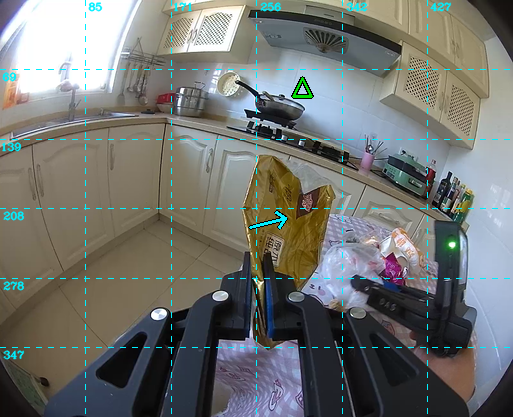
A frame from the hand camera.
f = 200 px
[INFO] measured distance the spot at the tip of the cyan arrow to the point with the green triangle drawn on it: 146 centimetres
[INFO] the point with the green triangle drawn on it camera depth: 124 centimetres
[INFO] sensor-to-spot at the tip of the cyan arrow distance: 14 centimetres
